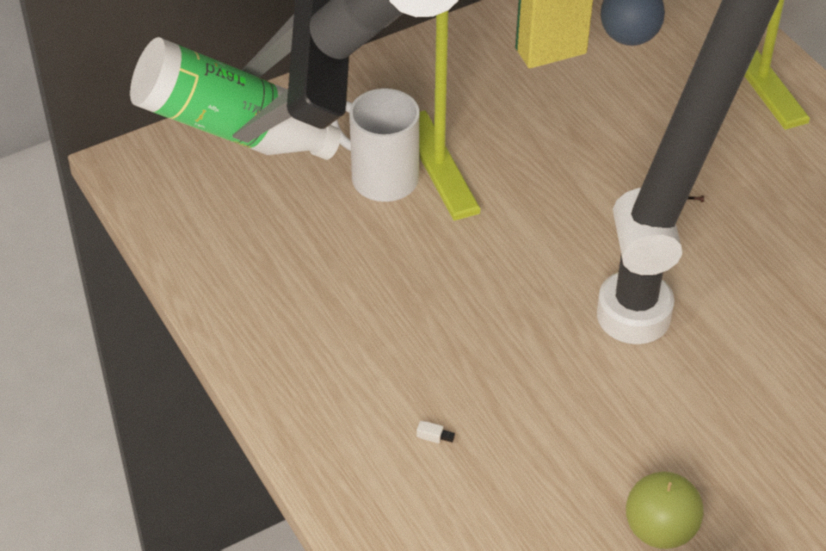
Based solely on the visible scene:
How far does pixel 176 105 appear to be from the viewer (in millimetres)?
1369

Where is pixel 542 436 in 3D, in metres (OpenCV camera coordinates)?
(0.121, 0.151, 1.572)

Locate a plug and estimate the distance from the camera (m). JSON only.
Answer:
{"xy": [434, 432], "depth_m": 1.560}

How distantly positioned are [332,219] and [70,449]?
1.041 metres

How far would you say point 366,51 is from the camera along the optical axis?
1.931m

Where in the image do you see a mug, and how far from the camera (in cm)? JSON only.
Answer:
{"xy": [383, 155], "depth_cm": 172.2}

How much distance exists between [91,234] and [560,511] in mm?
692

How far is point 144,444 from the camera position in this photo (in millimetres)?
2236

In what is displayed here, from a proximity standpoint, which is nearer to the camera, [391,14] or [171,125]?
[391,14]

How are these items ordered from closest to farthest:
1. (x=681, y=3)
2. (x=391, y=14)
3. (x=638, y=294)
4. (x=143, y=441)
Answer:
(x=391, y=14) → (x=638, y=294) → (x=681, y=3) → (x=143, y=441)

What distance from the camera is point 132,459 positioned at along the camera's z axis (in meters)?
2.245

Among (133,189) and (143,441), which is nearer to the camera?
(133,189)

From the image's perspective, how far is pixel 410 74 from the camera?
6.250 feet

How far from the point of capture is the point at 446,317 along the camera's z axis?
1668 mm

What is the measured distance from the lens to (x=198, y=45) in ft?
5.929

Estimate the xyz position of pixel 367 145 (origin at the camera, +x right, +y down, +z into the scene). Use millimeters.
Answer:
(-46, -133, 1717)

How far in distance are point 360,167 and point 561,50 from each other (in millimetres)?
242

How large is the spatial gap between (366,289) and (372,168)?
13.4 cm

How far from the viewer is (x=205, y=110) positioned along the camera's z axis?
4.523 feet
